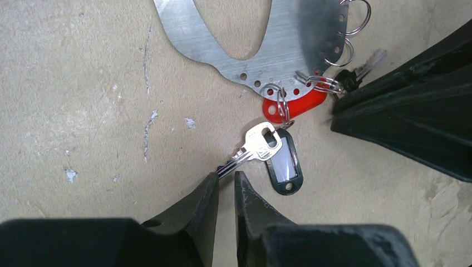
If a push sent the silver key @ <260, 143> sliding toward the black-headed key @ <356, 75>, which direction would it head from the camera's viewpoint, left or right?
=> right
Shifting the black-headed key @ <356, 75> which way, right or left in the camera view, would widen the horizontal gap between it and the silver key @ <260, 143>?
=> right
If pixel rows were numbered from the bottom of the photo upward, which of the black-headed key @ <356, 75> or the black tag @ <285, 167> would sit on a higher-numbered row?
=> the black-headed key
